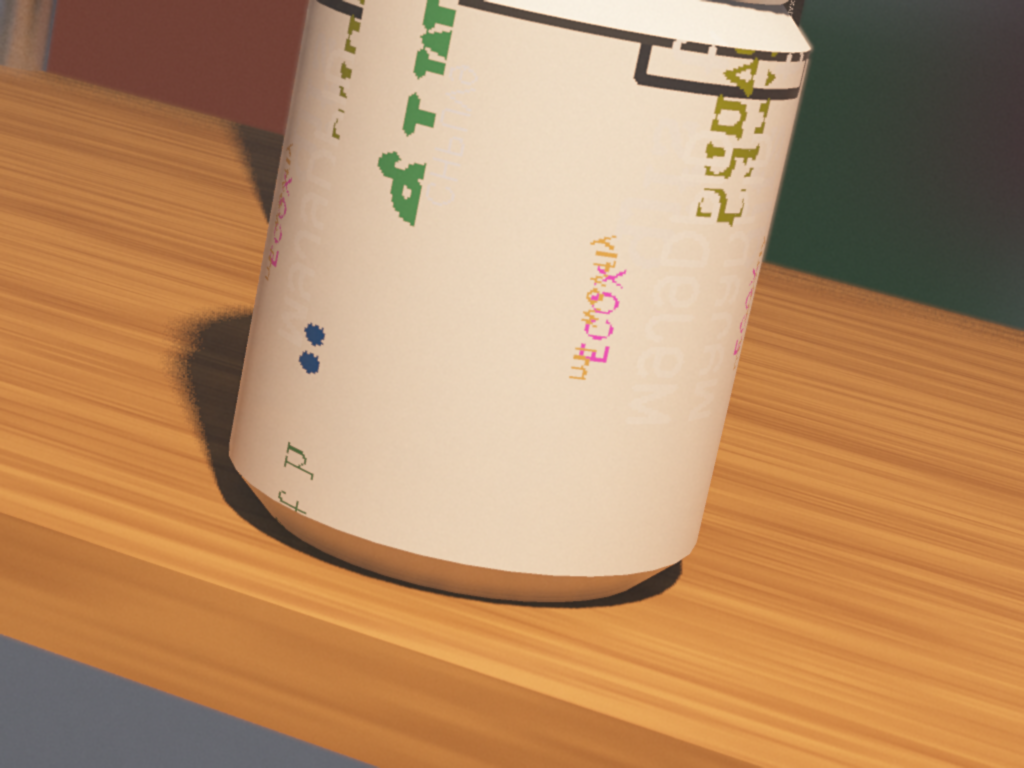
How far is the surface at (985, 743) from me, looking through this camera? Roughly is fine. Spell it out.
Twenty-nine centimetres
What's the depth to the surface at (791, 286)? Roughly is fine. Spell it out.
Fifty-six centimetres
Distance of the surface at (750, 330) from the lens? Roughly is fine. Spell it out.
Fifty centimetres
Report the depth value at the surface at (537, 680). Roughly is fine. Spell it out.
Twenty-eight centimetres
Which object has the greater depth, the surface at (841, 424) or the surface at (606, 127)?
The surface at (841, 424)
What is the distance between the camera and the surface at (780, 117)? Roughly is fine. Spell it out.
Thirty centimetres
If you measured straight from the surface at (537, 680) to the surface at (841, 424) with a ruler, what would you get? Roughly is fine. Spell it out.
Seventeen centimetres
